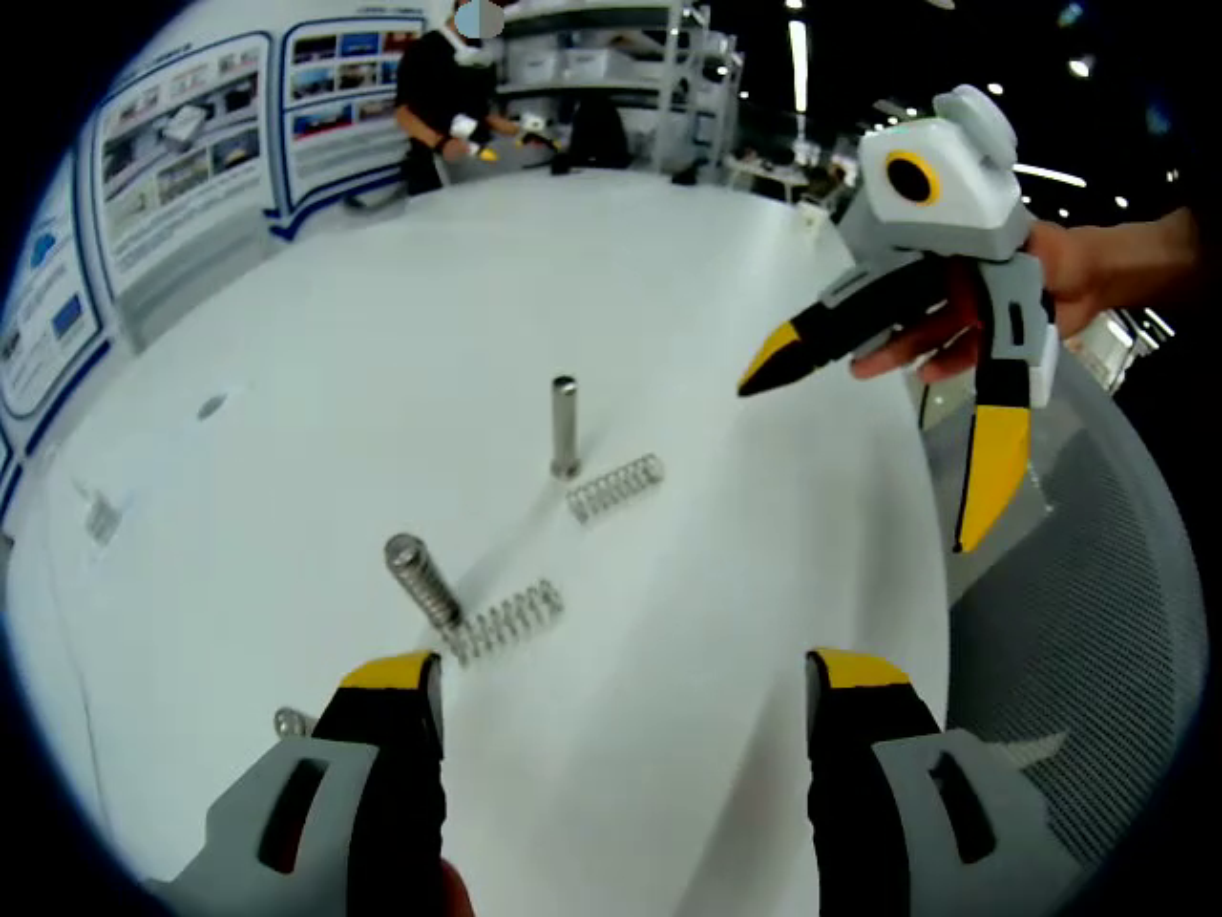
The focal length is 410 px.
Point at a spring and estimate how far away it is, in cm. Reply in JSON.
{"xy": [600, 495], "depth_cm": 20.4}
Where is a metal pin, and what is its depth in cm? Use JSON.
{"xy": [566, 463], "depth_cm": 21.0}
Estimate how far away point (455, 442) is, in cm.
22.8
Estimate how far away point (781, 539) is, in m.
0.199
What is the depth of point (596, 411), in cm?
25.5
